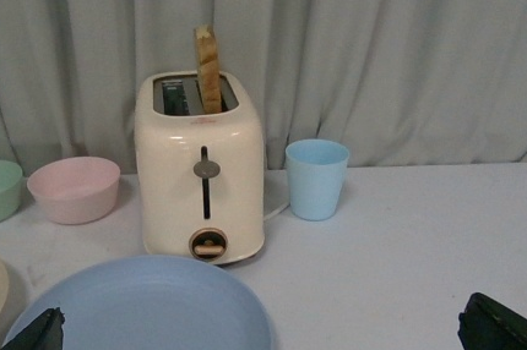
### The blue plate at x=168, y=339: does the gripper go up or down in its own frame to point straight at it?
down

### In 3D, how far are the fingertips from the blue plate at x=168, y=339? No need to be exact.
357mm

